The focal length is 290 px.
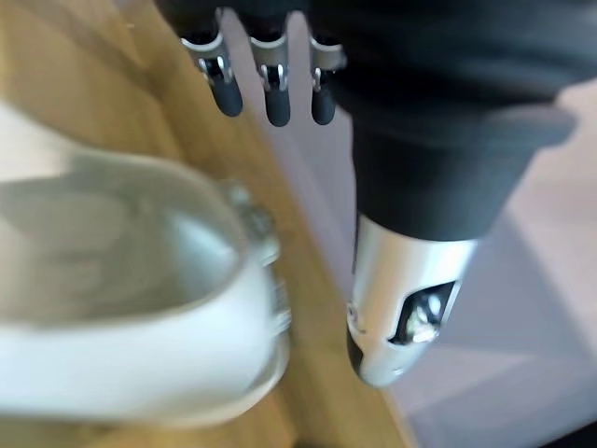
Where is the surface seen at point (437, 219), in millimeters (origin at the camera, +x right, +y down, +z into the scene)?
(29, -5, 65)

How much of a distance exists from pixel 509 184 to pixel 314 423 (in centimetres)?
18.4

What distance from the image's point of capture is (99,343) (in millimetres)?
122

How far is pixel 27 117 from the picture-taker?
18.8 cm

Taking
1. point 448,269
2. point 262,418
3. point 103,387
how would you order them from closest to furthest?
point 448,269, point 103,387, point 262,418

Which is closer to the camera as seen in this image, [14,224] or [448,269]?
[448,269]

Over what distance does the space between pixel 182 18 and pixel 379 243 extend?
0.10m

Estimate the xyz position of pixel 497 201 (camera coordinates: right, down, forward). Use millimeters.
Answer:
(42, -9, 65)

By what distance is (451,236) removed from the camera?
0.07 meters

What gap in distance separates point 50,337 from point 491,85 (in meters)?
0.16

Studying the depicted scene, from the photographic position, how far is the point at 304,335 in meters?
0.20

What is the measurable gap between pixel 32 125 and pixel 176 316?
16.6cm

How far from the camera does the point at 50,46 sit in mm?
221

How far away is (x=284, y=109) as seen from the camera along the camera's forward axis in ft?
0.58

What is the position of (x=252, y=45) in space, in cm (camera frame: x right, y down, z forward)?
(-2.6, -9.6, 14.4)

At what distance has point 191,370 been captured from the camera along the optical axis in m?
0.14

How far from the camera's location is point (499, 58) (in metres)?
0.04

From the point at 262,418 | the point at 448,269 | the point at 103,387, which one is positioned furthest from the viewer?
the point at 262,418

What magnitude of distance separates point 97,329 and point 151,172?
0.335ft

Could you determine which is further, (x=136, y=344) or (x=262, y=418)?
(x=262, y=418)

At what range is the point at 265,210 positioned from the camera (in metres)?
0.20

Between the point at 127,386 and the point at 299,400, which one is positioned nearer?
the point at 127,386

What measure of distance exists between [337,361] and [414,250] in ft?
0.49
